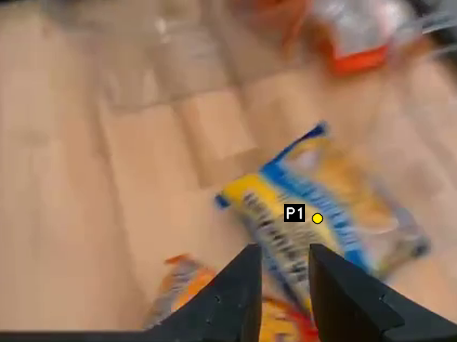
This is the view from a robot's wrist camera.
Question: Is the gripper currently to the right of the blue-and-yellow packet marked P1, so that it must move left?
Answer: Nope

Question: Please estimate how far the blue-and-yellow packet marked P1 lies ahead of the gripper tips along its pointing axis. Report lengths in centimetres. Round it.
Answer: It's 15 cm.

